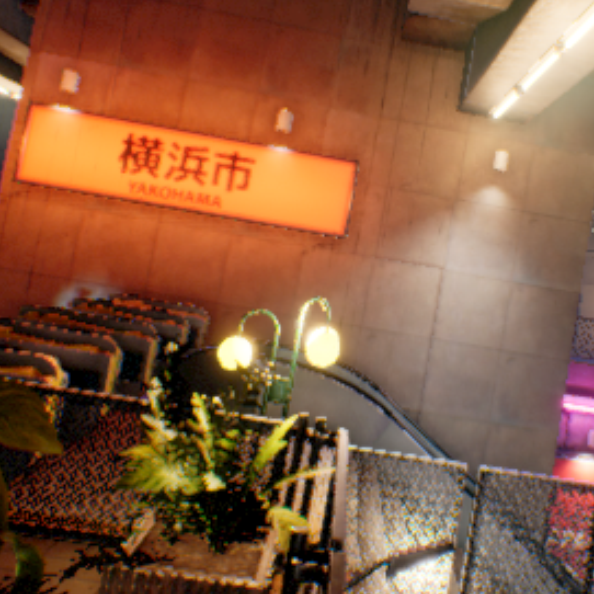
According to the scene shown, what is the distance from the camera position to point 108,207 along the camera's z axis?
1514 cm

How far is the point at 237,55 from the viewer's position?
581 inches

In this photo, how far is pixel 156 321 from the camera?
12.7 m

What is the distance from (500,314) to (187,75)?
328 inches

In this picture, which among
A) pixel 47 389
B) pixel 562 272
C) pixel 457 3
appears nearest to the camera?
pixel 47 389

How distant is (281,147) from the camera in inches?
575

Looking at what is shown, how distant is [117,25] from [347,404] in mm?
9598

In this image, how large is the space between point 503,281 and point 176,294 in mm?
6840

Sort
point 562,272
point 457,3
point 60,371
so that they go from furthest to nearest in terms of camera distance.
1. point 562,272
2. point 457,3
3. point 60,371

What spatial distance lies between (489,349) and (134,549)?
10738 mm

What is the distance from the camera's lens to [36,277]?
15.3 meters

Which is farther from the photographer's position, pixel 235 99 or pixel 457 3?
pixel 235 99

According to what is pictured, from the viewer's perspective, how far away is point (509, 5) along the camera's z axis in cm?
971

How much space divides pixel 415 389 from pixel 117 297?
20.7 feet

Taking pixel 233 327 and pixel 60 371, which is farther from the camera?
pixel 233 327

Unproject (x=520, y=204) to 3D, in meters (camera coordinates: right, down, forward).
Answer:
(4.84, -2.00, 14.44)

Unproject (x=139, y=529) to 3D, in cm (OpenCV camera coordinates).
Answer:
(-104, 157, 530)

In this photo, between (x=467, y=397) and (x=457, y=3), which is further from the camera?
(x=467, y=397)

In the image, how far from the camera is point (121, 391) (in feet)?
35.5

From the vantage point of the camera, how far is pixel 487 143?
1442 cm

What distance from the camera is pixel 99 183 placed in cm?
1493

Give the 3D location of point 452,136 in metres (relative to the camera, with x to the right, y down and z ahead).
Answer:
(3.37, -3.47, 14.47)

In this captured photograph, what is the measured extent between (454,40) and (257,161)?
4857 millimetres
